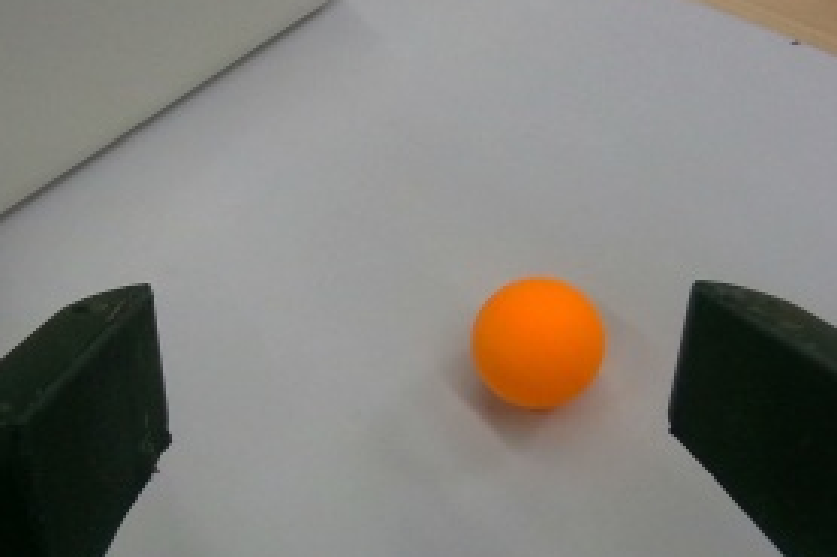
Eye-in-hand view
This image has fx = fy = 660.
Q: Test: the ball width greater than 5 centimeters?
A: No.
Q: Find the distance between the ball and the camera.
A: 19.1 centimeters.
